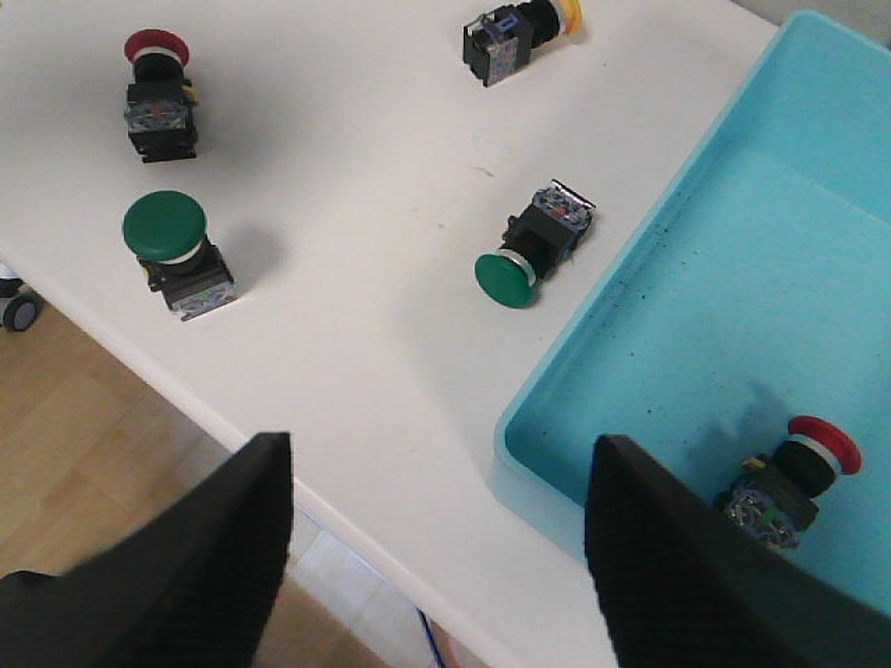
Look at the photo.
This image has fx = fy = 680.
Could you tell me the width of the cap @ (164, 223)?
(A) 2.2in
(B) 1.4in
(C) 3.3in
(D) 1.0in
B
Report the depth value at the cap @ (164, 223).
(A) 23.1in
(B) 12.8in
B
